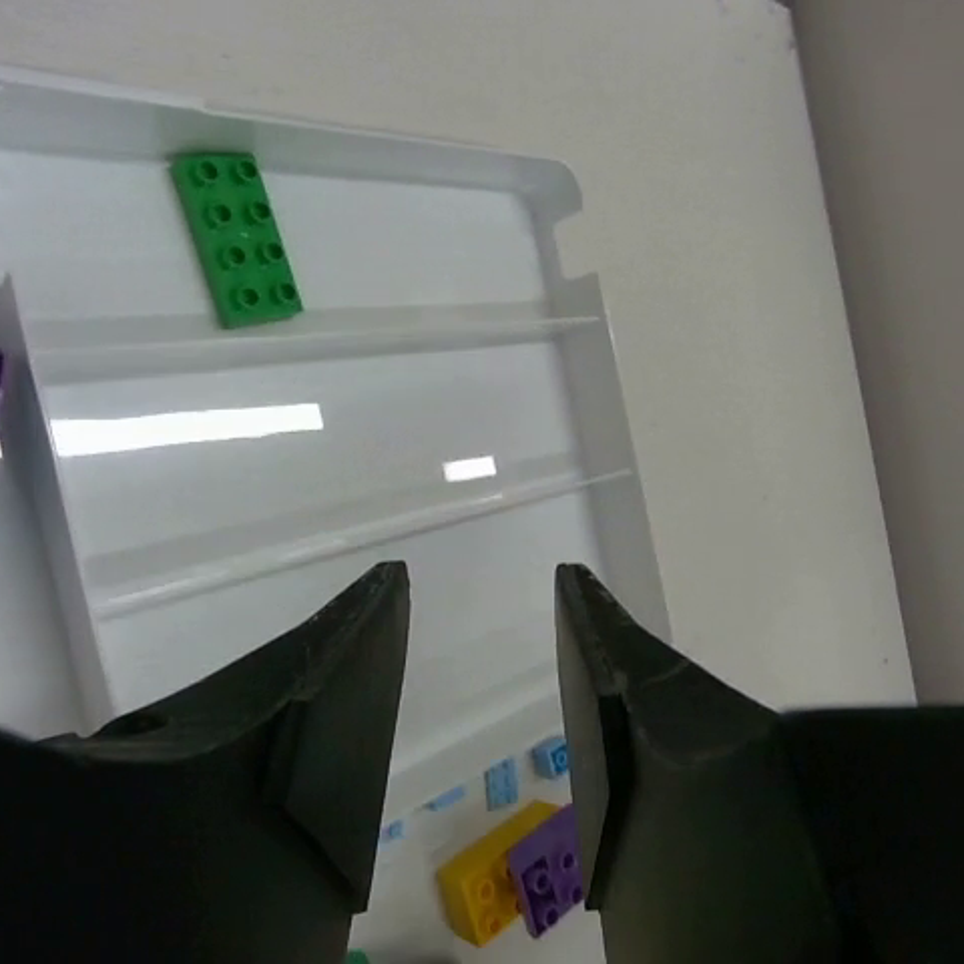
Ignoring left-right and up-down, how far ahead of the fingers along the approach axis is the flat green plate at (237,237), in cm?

18.1

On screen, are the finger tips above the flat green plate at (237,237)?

no

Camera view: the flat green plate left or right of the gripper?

left

